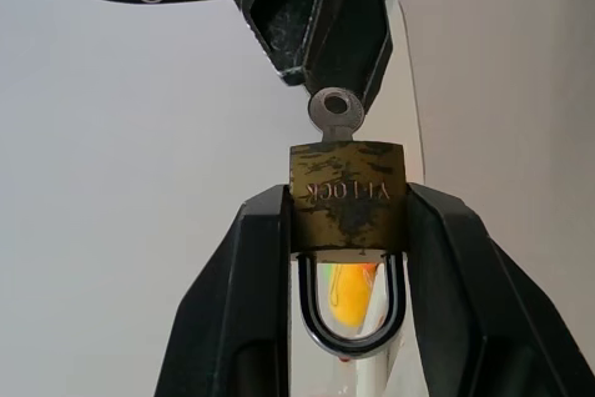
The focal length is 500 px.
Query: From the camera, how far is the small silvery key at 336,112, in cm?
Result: 10.5
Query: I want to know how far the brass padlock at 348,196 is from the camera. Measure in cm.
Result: 9.2
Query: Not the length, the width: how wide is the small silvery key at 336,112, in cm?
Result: 1.2
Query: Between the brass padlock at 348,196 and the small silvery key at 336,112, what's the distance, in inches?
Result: 0.8
